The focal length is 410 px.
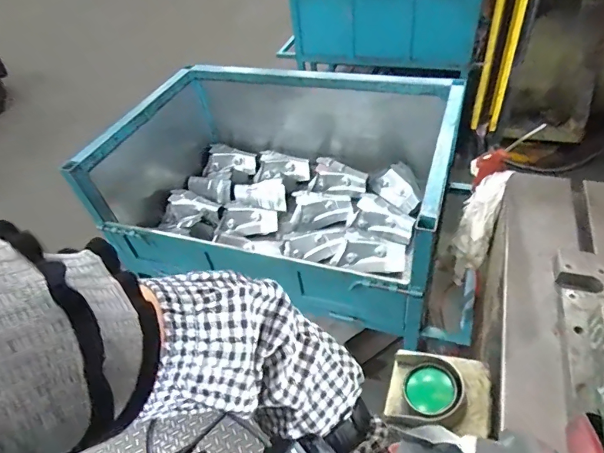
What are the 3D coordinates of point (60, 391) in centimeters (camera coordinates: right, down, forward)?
(-9.8, 6.7, 17.0)

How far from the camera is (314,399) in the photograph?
1.083ft

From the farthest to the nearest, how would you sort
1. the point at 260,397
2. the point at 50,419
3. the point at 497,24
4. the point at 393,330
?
the point at 393,330
the point at 497,24
the point at 260,397
the point at 50,419

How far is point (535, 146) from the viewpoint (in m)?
2.482

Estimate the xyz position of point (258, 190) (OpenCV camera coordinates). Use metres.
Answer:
(-0.156, -0.130, 1.475)

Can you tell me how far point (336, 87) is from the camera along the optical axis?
136.9cm

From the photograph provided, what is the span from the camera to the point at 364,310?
42.48 inches

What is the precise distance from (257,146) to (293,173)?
0.264 m

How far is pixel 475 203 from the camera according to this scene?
2.771ft

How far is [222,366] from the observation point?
0.880 feet

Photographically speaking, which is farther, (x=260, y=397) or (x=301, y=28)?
(x=301, y=28)

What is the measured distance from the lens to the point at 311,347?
329mm

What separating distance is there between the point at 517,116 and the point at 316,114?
1675 millimetres

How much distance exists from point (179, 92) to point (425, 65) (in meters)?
1.438

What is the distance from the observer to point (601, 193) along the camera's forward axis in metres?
0.745

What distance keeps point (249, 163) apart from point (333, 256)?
22.05 inches

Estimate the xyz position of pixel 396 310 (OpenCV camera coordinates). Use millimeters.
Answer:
(241, 214, 1022)

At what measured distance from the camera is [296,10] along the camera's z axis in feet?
7.103

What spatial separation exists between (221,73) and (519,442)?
1.322 metres

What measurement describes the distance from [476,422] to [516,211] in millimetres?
411

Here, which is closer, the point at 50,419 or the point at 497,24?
the point at 50,419

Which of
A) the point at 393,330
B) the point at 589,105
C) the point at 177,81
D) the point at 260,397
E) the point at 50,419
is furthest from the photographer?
the point at 589,105

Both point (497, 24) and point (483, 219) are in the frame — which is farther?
point (483, 219)
